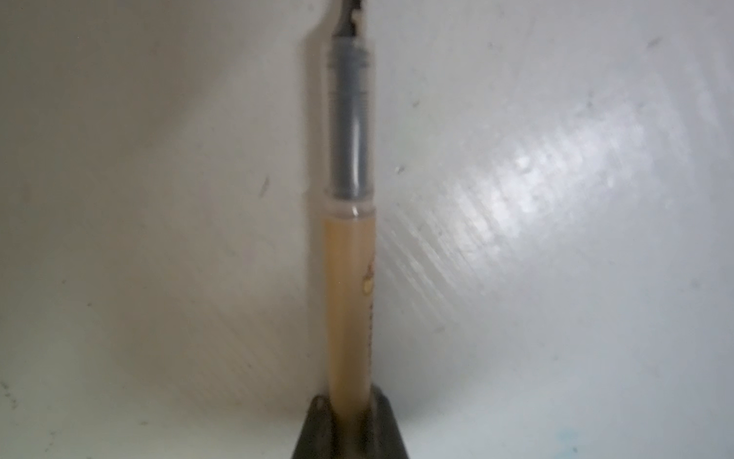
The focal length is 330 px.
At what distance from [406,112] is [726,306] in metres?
0.089

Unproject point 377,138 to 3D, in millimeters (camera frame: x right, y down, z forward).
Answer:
(2, -18, 70)

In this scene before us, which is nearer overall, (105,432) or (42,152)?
(42,152)

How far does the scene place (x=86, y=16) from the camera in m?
0.062

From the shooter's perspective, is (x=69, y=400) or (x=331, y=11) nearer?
(x=331, y=11)

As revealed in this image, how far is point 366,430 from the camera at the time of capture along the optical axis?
3.44 inches

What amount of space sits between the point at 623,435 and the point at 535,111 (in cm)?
9.1

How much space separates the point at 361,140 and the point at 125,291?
72 millimetres

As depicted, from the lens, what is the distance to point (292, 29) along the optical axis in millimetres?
63

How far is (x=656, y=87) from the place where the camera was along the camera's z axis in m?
0.067

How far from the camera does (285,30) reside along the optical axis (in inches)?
2.49

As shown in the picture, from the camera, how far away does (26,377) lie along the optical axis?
0.301 feet

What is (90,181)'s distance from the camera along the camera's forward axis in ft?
0.240

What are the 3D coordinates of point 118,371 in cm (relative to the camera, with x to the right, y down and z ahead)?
(-7.2, 3.8, 9.1)

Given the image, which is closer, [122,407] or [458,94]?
[458,94]

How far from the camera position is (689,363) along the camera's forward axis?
0.290 feet

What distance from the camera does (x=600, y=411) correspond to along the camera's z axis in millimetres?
94

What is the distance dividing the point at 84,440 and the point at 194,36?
4.70 inches

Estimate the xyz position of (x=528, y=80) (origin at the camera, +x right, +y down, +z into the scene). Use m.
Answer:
(0.032, -0.027, 0.066)

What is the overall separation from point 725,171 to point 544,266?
39 mm
